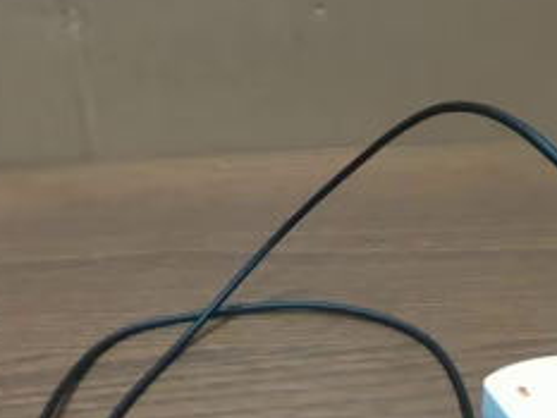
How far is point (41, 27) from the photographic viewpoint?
60.1cm

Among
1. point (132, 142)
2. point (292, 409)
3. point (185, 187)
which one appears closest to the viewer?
point (292, 409)

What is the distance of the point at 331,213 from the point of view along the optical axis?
537 millimetres

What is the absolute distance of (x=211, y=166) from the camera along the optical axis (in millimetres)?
623

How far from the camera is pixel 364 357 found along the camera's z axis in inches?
15.78

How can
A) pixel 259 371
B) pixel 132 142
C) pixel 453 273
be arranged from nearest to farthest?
1. pixel 259 371
2. pixel 453 273
3. pixel 132 142

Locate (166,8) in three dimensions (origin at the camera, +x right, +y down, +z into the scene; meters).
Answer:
(-0.087, -0.155, 0.593)

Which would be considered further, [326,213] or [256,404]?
[326,213]

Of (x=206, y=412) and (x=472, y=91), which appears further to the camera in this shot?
(x=472, y=91)

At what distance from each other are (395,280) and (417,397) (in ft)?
0.328

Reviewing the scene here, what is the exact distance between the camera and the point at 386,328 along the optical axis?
0.420m

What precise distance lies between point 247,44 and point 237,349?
281 millimetres

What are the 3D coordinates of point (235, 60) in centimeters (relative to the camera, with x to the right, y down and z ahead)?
(-3.4, -11.7, 61.1)

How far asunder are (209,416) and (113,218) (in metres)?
0.223

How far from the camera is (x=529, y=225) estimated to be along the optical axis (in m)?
0.507

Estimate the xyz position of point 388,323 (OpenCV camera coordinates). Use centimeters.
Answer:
(5.9, 6.2, 42.2)

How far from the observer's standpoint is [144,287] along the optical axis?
470 millimetres

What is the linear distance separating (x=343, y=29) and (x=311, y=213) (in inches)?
6.14

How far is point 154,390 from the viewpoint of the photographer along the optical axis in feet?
1.271

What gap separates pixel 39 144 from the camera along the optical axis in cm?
64.6

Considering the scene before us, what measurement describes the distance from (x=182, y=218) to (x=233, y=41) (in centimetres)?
15.2

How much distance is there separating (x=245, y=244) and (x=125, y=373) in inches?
5.34

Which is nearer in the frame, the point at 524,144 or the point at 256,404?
the point at 256,404
